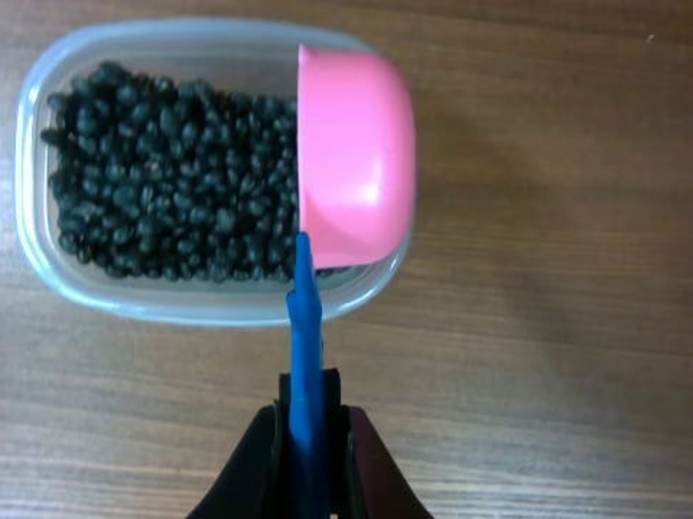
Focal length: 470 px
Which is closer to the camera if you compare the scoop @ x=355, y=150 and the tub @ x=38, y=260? The scoop.
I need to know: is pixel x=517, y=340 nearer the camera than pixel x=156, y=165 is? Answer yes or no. No.
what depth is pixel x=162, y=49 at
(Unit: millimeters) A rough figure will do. Around 186 millimeters.
